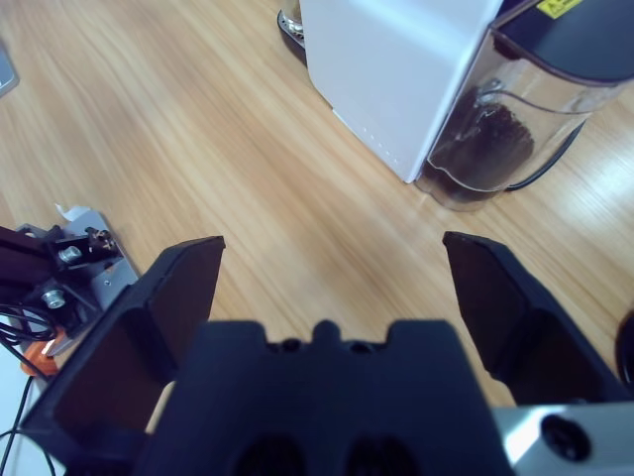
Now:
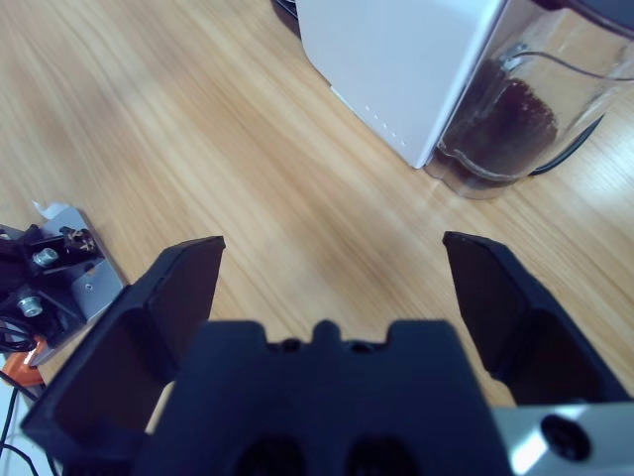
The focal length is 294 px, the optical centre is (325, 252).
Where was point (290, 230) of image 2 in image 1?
[294, 235]
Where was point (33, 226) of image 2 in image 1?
[55, 227]
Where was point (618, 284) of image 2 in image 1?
[587, 288]
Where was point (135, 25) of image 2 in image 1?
[154, 47]
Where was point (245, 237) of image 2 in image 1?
[253, 241]
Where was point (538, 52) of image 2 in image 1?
[507, 91]
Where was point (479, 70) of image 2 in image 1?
[459, 102]
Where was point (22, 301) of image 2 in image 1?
[46, 294]
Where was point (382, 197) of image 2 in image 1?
[377, 208]
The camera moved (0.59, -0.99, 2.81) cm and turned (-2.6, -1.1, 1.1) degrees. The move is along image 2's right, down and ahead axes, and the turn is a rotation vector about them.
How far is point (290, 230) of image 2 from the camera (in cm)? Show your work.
Same point in image 1: (294, 235)
Lens distortion: small
With the camera's turn undone = (294, 235) rotated by (2.6, 1.1, -1.1) degrees = (299, 222)
Disparity in x = 299 - 290 = 9 px, too small to triangulate
Depth ~ 26.6 cm
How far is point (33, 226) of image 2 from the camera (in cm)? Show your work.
Same point in image 1: (55, 227)
Lens distortion: too large to triangulate
Depth ~ 26.8 cm
